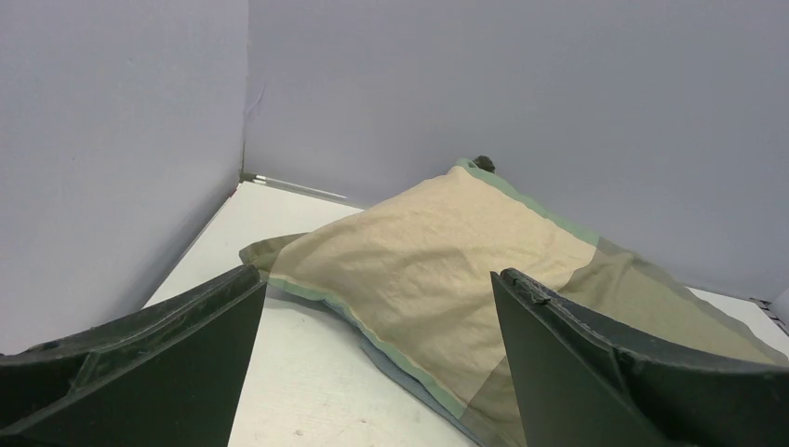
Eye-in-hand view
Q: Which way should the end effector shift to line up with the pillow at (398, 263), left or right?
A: right
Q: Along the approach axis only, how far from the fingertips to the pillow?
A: 18.5cm
